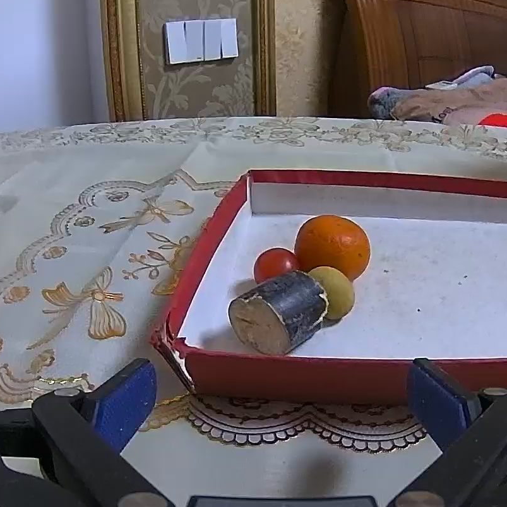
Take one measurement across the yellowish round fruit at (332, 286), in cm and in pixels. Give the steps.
Physical size ≈ 2.8 cm
Opposite edges: (325, 265), (343, 317)
Size in pixels = √((343 − 325)² + (317 − 265)²) = 55 px
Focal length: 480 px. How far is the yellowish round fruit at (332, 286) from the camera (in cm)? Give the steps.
Distance from the camera = focal length × physical size ÷ size in pixels = 480 × 2.8 ÷ 55 = 24.4 cm
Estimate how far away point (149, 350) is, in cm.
22.8
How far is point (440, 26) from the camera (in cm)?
136.6
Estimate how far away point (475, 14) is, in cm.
150.7
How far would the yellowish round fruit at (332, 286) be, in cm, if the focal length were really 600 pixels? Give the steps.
Distance from the camera = focal length × physical size ÷ size in pixels = 600 × 2.8 ÷ 55 = 30.5 cm
